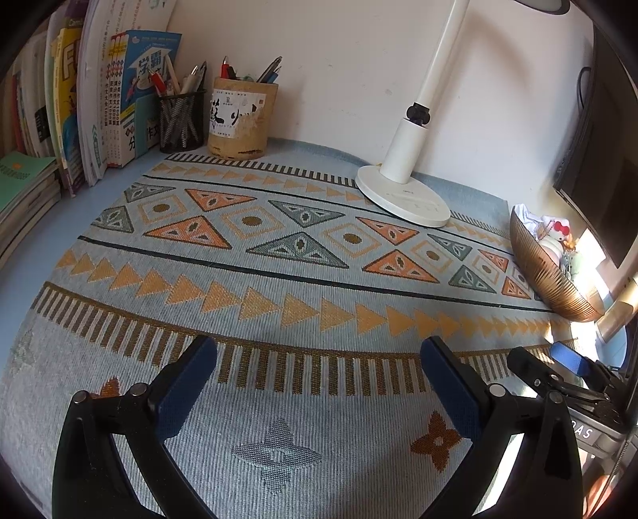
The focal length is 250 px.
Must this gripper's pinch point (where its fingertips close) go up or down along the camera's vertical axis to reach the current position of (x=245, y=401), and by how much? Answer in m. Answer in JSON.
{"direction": "down", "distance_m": 0.038}

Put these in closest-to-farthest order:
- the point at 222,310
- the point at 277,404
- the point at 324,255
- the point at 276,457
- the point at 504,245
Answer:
the point at 276,457 < the point at 277,404 < the point at 222,310 < the point at 324,255 < the point at 504,245

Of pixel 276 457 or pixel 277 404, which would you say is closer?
pixel 276 457

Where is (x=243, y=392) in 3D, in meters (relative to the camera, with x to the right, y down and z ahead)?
(-0.040, 0.069, 0.118)

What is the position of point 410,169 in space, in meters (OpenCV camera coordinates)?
(0.147, -0.152, 0.344)

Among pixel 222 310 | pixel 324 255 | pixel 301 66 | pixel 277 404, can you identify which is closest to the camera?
pixel 277 404

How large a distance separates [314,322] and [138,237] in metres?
0.170

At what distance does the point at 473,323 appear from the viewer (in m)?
0.197

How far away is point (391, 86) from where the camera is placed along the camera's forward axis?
0.313 meters

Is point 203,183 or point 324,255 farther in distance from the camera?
point 203,183

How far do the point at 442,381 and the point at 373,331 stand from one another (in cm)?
8.8

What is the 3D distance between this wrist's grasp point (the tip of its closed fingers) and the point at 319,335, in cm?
2.8

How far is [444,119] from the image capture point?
0.344 m

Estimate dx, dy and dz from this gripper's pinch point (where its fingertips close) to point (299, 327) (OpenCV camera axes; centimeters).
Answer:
(-1.1, 0.5, 2.7)

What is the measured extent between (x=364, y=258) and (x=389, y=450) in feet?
0.537

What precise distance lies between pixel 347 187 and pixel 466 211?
0.261 meters

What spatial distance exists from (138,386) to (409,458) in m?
0.143

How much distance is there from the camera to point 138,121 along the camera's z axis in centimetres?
24.7

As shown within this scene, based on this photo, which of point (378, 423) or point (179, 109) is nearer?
point (378, 423)

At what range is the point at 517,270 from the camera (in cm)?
30.6

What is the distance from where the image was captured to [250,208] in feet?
0.792

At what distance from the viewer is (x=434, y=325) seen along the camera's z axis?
184mm

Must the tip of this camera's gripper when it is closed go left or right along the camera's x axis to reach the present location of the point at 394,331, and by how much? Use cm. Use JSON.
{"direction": "right", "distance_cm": 5.8}

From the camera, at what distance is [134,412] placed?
48mm

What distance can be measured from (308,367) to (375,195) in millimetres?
237

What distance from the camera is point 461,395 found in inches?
2.60

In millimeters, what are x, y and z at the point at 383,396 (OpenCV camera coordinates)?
(42, 80, 133)
